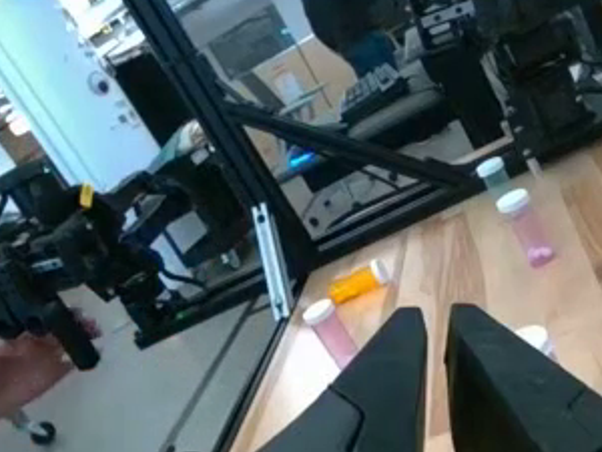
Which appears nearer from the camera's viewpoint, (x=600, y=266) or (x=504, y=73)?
(x=600, y=266)

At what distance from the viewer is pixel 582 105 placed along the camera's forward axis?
0.69 meters

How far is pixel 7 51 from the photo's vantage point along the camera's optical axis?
367.9cm

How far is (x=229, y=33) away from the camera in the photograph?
4.56 m

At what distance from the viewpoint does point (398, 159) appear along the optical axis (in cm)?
77.6

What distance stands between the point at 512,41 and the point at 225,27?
4129 millimetres

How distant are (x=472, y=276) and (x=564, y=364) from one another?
0.17 m

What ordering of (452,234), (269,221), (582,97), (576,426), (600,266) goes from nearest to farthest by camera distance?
(576,426), (600,266), (452,234), (582,97), (269,221)

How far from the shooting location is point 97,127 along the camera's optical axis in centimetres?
390.8

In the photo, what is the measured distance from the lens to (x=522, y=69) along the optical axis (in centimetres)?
67.9

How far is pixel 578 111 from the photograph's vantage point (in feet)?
2.24

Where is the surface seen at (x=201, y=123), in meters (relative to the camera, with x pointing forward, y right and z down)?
(0.786, -0.114, -0.121)

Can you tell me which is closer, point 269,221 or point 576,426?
point 576,426

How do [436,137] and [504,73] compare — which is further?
[436,137]

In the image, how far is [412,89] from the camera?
1455 millimetres

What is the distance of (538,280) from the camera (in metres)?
0.48

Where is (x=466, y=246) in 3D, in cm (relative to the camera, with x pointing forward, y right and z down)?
(60.0, 15.7, 1.9)

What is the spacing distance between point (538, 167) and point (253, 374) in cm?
36.7

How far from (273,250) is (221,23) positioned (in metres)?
4.06

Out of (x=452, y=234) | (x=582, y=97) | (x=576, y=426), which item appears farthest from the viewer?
(x=582, y=97)

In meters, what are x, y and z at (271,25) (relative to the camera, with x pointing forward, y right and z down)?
(4.553, -0.187, -1.391)

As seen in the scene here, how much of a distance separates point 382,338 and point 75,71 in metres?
4.12

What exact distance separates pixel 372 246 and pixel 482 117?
55.5 cm
